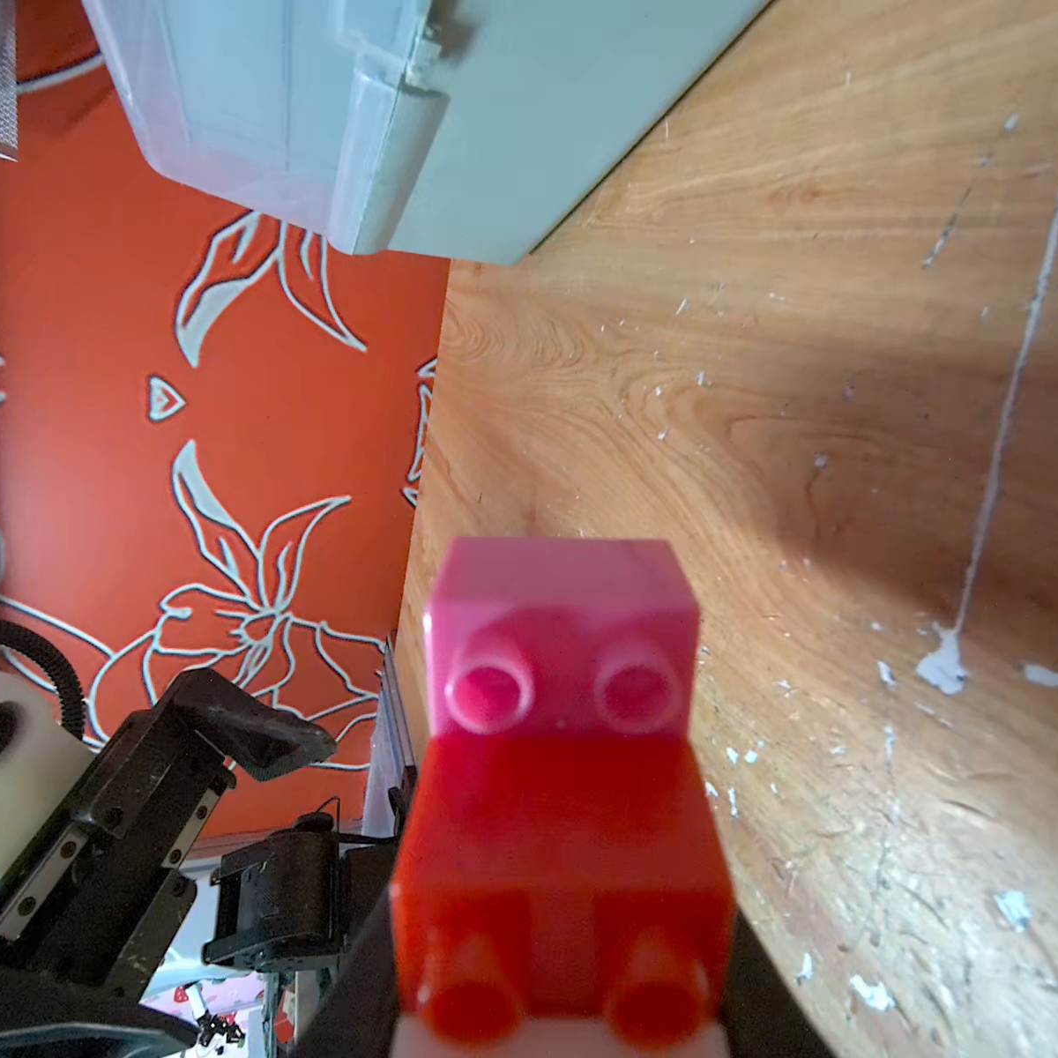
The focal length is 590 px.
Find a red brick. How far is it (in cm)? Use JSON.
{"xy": [562, 868], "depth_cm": 6.1}
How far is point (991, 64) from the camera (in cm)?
13.1
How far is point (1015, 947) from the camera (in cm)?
11.5
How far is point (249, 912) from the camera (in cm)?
41.1
